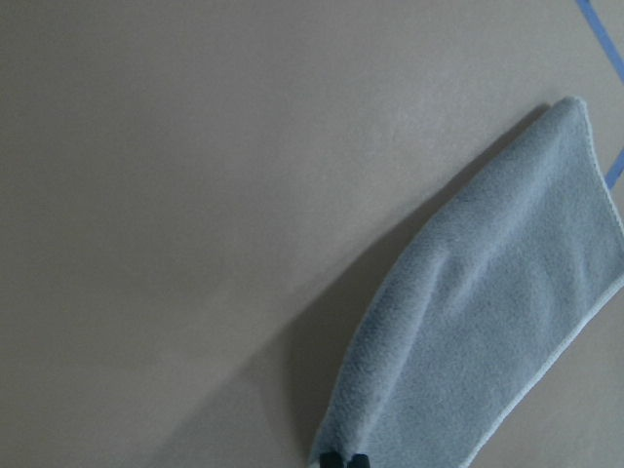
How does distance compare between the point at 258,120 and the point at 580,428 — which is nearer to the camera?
the point at 258,120

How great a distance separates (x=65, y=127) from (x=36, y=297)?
0.213ft

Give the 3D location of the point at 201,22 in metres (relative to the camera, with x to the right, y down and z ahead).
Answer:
(-0.046, -0.089, 0.189)

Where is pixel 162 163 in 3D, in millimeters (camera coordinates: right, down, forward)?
(-61, -30, 184)

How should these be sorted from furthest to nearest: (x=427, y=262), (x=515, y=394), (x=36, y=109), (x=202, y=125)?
(x=515, y=394)
(x=427, y=262)
(x=202, y=125)
(x=36, y=109)

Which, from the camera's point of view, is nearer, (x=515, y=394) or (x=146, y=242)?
(x=146, y=242)

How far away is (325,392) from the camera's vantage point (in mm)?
215

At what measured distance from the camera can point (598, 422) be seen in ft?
0.960

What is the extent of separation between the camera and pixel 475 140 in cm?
24.8

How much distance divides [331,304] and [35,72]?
0.153 meters

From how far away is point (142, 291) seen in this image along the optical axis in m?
0.182

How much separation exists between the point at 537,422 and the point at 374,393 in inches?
5.62

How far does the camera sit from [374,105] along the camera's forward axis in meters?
0.223

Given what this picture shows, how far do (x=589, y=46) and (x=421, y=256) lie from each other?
188 millimetres

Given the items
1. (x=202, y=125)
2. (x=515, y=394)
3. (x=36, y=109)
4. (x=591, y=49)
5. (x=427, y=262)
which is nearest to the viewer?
(x=36, y=109)

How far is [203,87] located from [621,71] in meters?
0.273

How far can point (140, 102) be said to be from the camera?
18.0 centimetres

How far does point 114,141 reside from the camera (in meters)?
0.177

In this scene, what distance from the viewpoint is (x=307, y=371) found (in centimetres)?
21.1

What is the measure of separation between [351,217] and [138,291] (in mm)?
101

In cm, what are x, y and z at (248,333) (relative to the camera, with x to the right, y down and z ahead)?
(-2.8, 4.3, 20.0)

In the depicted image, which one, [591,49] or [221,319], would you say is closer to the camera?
[221,319]

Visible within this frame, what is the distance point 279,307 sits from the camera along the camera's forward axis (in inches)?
8.07
